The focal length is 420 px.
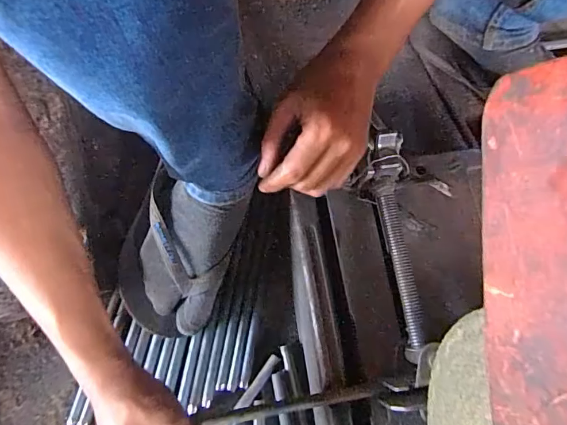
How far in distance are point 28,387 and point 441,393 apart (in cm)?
43.4

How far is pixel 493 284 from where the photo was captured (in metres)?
0.126

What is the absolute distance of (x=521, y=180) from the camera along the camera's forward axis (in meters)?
0.114

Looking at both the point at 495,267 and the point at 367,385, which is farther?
the point at 367,385

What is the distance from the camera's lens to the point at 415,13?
1.054ft

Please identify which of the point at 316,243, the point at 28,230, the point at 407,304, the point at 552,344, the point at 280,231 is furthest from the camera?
the point at 280,231

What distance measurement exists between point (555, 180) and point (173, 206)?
39.3 centimetres

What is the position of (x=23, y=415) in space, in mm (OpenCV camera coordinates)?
(-276, 216, 437)

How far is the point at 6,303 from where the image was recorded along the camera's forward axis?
1.372 ft

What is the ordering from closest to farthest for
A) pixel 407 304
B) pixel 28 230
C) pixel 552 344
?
1. pixel 552 344
2. pixel 28 230
3. pixel 407 304

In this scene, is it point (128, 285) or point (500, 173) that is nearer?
point (500, 173)

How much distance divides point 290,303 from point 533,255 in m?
0.392

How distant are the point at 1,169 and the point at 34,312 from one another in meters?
0.106

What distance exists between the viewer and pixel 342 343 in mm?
414

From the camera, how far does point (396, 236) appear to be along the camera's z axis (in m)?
0.414

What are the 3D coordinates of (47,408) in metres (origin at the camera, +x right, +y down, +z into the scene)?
(-0.252, 0.210, 0.440)

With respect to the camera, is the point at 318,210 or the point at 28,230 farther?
the point at 318,210

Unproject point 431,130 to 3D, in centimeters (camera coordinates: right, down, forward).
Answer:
(20.9, -11.6, 59.9)

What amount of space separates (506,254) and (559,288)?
19mm

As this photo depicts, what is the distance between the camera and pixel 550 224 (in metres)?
0.105

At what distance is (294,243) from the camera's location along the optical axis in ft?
1.488

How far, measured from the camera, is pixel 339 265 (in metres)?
0.440

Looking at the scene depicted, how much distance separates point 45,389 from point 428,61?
0.625 m
